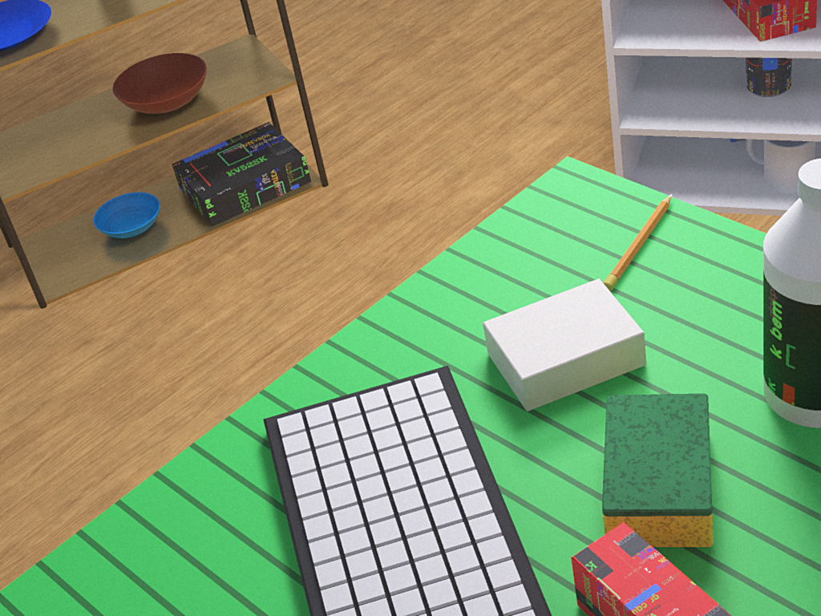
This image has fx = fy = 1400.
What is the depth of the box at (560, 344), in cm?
93.3
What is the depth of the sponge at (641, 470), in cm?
80.6
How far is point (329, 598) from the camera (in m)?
0.807
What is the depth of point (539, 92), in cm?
276.2
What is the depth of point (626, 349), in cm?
92.1
